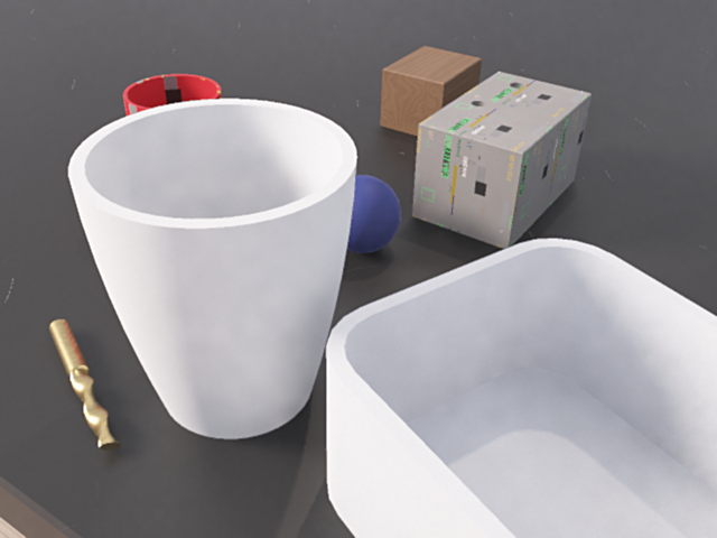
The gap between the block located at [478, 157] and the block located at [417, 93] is 1.4 inches.
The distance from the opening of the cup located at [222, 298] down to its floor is 4.0 inches.
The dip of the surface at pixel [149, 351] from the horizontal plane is 80 degrees.
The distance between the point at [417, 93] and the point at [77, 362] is 11.2 inches.
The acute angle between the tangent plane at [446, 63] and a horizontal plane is 0 degrees.
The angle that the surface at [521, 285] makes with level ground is 90 degrees.
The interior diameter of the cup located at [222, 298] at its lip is 3.3 inches.
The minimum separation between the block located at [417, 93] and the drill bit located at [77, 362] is 10.5 inches.
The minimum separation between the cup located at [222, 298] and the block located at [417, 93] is 8.3 inches.
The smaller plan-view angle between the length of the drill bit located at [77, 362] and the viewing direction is 32 degrees.
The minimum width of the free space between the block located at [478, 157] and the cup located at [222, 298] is 4.5 inches.
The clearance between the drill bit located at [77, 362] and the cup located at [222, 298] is 0.8 inches.
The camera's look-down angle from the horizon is 35 degrees.
